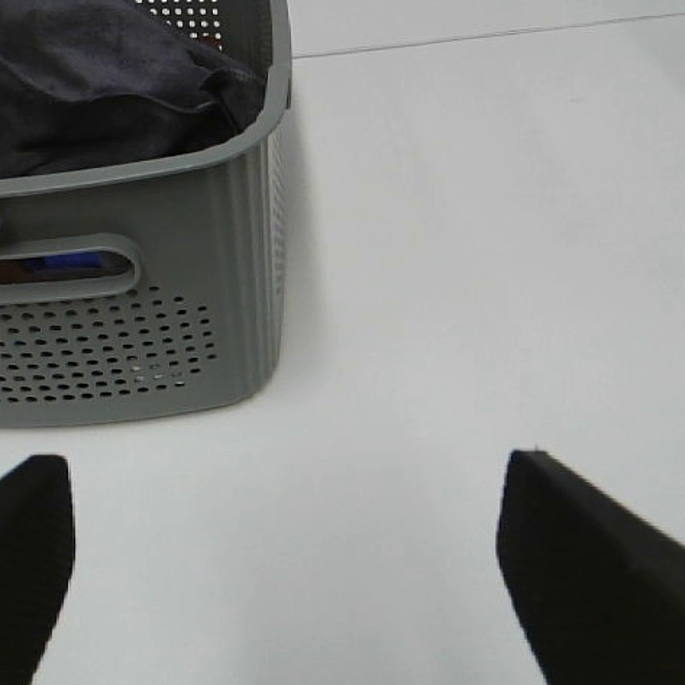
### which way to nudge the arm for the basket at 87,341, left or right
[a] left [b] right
a

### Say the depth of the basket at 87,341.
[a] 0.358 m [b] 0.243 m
a

